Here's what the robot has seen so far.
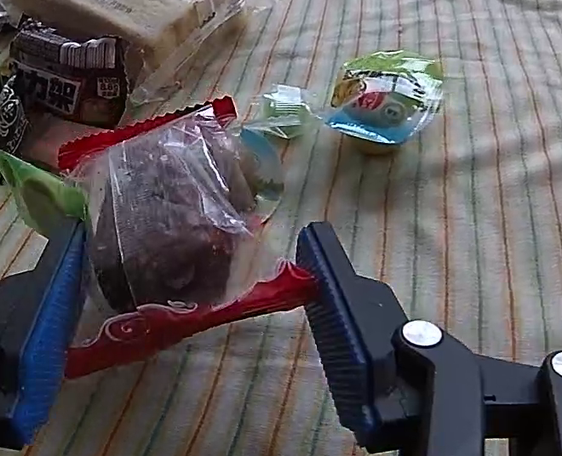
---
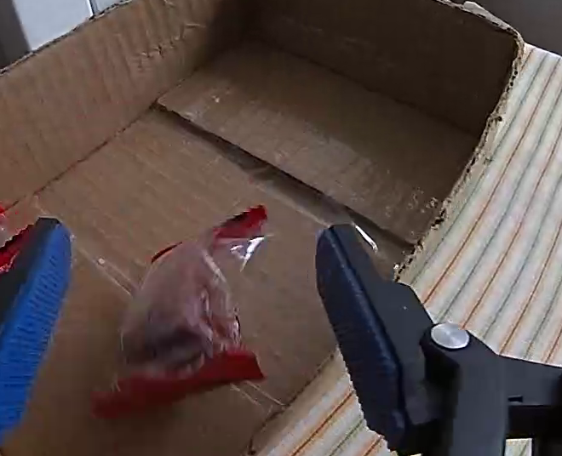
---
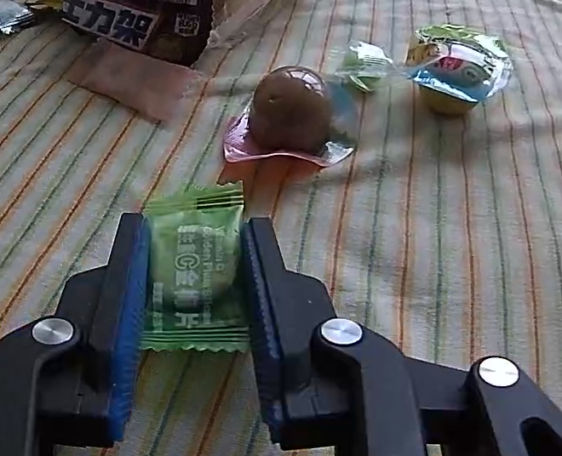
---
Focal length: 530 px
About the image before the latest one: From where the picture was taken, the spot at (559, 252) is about 8.0 inches away.
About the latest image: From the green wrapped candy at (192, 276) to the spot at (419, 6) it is 7.1 inches.
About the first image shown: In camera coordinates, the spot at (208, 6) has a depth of 7.6 inches.
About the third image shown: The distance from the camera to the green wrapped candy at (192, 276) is 4.5 inches.
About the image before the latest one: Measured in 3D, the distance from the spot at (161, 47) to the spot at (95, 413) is 7.0 inches.
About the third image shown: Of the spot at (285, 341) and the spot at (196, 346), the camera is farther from the spot at (196, 346).
